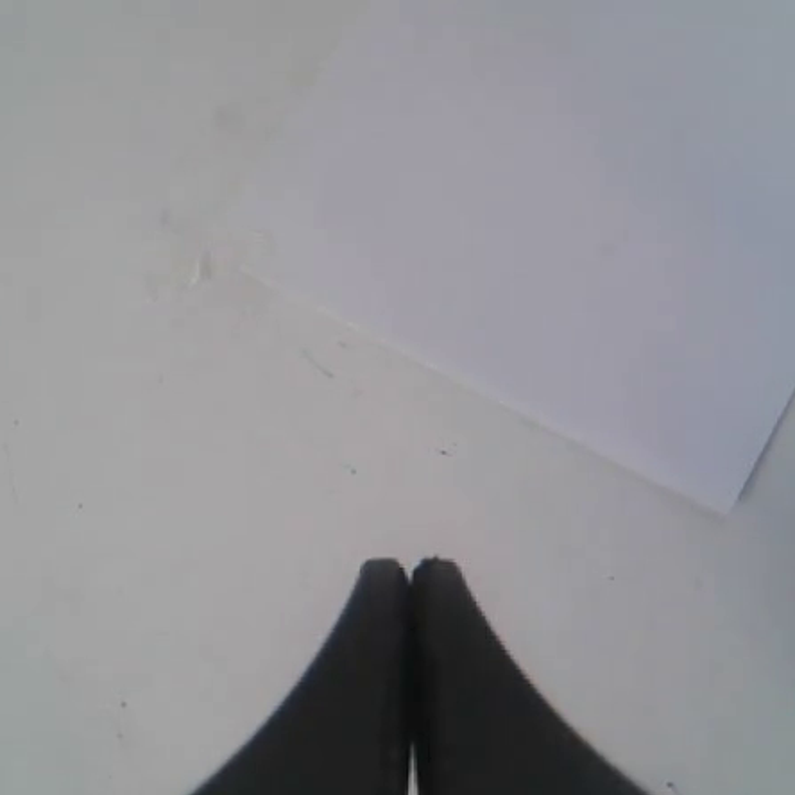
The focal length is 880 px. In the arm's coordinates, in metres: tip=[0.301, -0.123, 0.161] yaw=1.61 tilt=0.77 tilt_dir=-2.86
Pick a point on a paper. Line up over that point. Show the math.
Paper: pixel (604, 206)
Spot straight below the gripper: (517, 691)
Offset right in the image ~ 0.038 m
Offset up in the image ~ 0.158 m
Image right, in the arm's axes = (cos(yaw), sin(yaw)) = (cos(1.61), sin(1.61)) = (-0.039, 0.999)
Image up, in the arm's axes = (-sin(yaw), cos(yaw)) = (-0.999, -0.039)
Move = offset right * image right + offset up * image up = 0.038 * (-0.039, 0.999) + 0.158 * (-0.999, -0.039) = (-0.159, 0.032) m
Goal = tip + move = (0.301, -0.123) + (-0.159, 0.032) = (0.142, -0.091) m
Length of the move = sqrt((-0.159)**2 + 0.032**2) = 0.162 m
Lined up to begin with (within 0.02 m)? 0.162 >= 0.02, so no
